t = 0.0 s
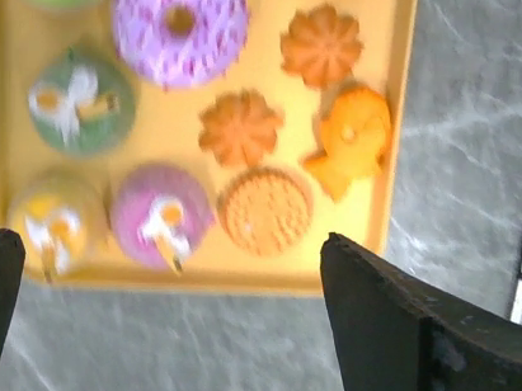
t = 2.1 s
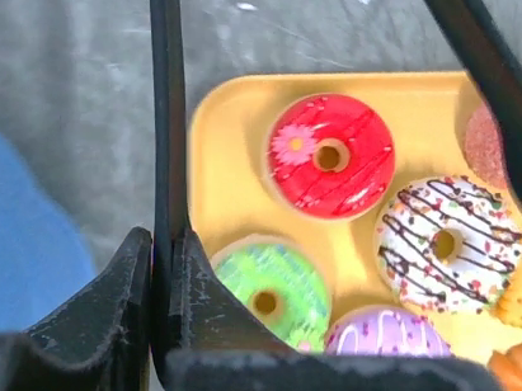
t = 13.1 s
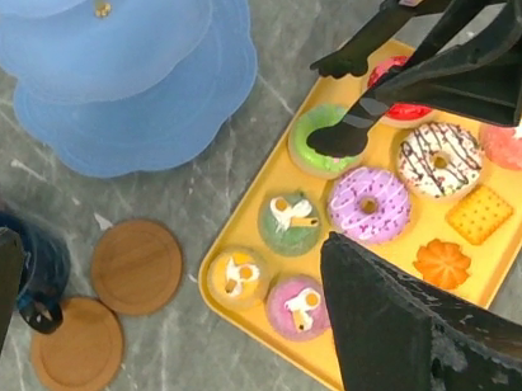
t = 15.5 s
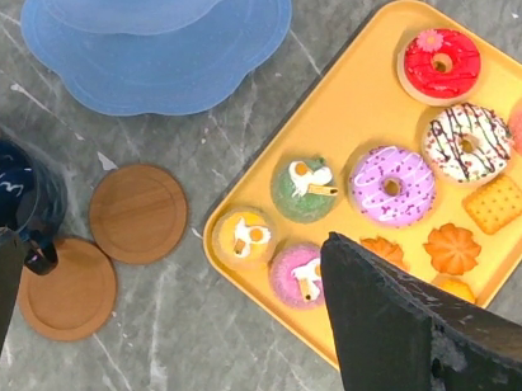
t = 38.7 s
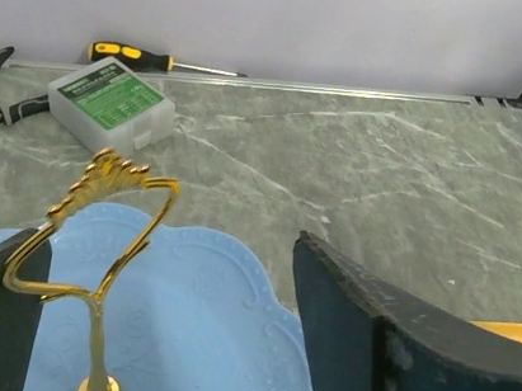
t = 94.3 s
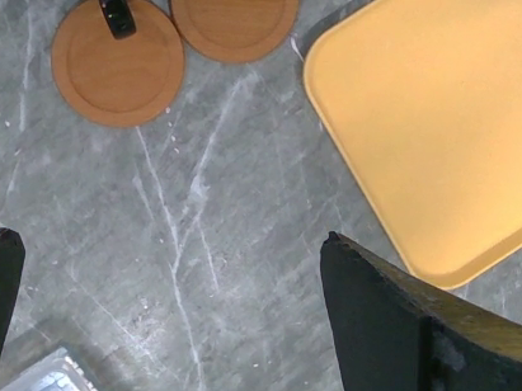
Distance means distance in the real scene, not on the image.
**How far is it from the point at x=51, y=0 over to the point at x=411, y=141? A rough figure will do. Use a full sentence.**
Measured in 3D, the distance from the point at x=51, y=0 to the point at x=411, y=141 is 277 millimeters.

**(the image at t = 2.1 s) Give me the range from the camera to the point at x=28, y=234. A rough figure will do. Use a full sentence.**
Looking through the camera, the point at x=28, y=234 is about 295 millimeters away.

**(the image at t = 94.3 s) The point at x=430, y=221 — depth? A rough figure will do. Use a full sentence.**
The point at x=430, y=221 lies at roughly 442 millimeters from the camera.

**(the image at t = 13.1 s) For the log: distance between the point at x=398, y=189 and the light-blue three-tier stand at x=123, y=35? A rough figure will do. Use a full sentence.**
Taking depth into account, the point at x=398, y=189 and the light-blue three-tier stand at x=123, y=35 are 271 millimeters apart.

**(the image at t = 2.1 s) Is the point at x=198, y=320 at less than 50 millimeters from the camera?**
no

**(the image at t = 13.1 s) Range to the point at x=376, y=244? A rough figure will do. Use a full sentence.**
From the lens, the point at x=376, y=244 is about 491 millimeters away.

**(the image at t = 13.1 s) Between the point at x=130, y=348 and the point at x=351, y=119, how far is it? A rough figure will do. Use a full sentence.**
A string stretched from the point at x=351, y=119 to the point at x=130, y=348 would measure 287 millimeters.

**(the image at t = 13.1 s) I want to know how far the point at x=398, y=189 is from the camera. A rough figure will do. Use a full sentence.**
The point at x=398, y=189 lies at roughly 484 millimeters from the camera.

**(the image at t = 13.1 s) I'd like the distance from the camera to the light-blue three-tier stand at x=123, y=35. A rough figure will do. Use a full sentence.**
From the look of it, the light-blue three-tier stand at x=123, y=35 is 464 millimeters from the camera.

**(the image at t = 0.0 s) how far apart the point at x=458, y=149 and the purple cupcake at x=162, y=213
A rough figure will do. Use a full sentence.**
The purple cupcake at x=162, y=213 lies at a distance from the point at x=458, y=149 of about 176 millimeters.

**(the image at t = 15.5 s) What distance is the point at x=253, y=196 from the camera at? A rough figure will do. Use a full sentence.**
The point at x=253, y=196 sits 492 millimeters from the camera.

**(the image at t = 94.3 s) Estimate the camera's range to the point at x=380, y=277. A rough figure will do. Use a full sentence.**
The camera sees the point at x=380, y=277 at a depth of 110 millimeters.

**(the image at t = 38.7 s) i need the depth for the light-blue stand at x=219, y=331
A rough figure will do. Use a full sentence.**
The light-blue stand at x=219, y=331 appears at a camera distance of 211 millimeters.

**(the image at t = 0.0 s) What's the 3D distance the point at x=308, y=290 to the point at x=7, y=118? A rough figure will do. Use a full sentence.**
The distance separating the point at x=308, y=290 and the point at x=7, y=118 is roughly 197 millimeters.

